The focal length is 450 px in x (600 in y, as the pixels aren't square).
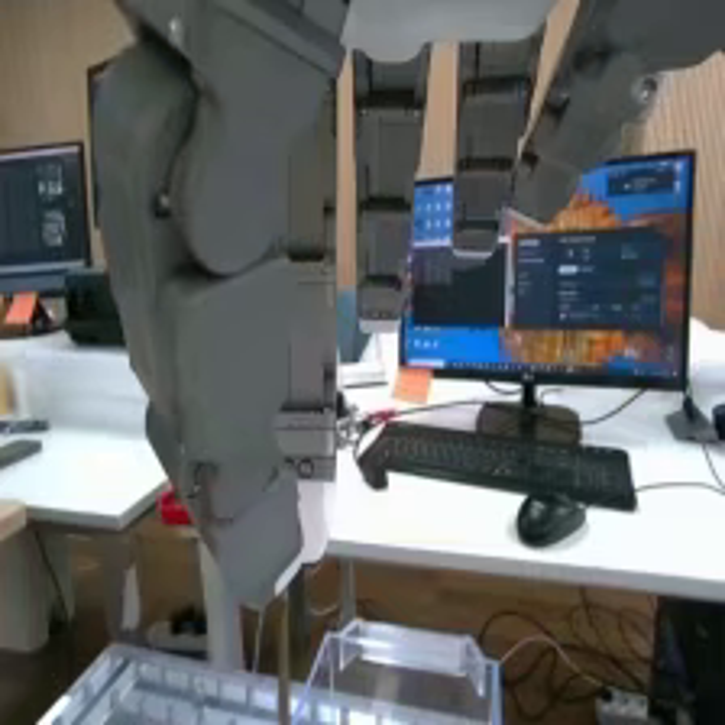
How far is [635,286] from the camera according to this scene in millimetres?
823

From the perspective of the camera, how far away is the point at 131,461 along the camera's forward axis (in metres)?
0.880

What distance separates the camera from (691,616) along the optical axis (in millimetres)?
832

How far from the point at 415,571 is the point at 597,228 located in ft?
4.552

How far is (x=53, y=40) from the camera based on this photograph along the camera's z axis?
8.747ft

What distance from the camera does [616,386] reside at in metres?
0.840

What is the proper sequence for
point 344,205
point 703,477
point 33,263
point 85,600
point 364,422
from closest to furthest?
point 703,477 → point 364,422 → point 33,263 → point 85,600 → point 344,205

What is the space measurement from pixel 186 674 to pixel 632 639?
1664 mm

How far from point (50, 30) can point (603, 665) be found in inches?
146.28

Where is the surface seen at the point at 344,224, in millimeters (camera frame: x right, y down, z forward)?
(-132, -596, 2584)

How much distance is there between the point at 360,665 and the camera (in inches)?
11.15

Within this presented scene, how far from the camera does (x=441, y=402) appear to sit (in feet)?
3.556

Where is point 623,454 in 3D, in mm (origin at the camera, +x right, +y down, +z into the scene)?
(438, 121, 756)

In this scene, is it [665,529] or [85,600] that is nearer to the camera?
[665,529]

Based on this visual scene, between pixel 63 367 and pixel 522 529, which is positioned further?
pixel 63 367

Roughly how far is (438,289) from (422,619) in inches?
43.91

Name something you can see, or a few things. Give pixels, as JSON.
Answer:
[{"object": "clear container", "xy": [406, 648]}]

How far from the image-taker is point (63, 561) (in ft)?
5.807
